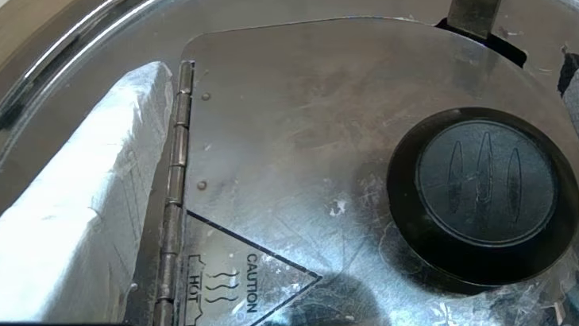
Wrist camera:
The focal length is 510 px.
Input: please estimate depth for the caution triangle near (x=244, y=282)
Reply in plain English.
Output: The depth of the caution triangle near (x=244, y=282) is 136 mm.
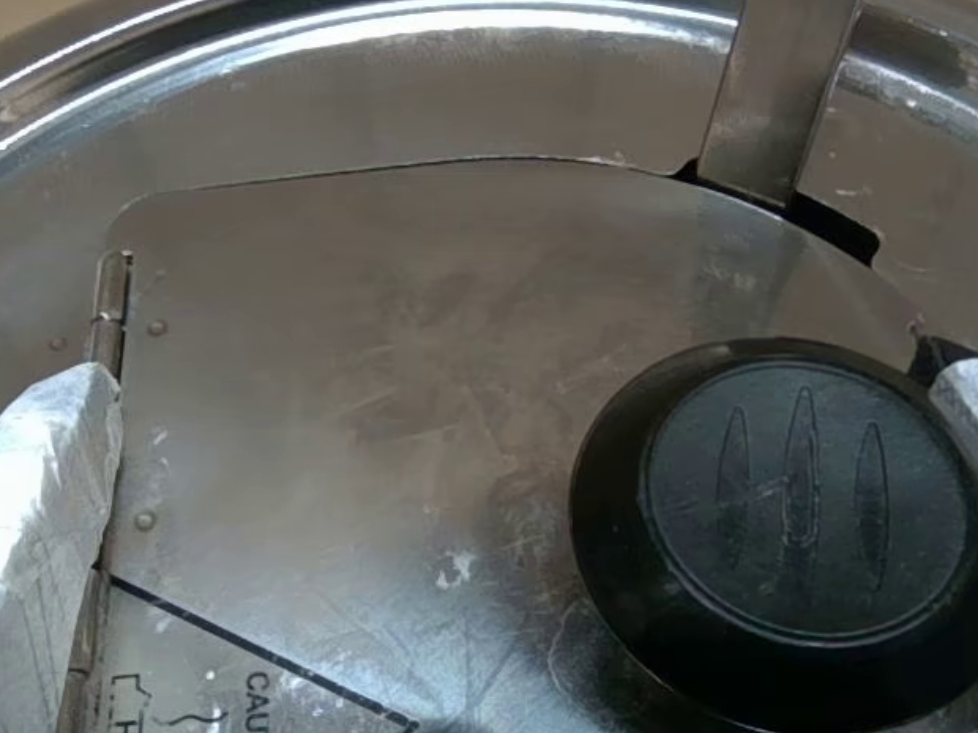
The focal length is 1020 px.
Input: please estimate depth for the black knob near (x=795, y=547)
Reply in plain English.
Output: The depth of the black knob near (x=795, y=547) is 94 mm.
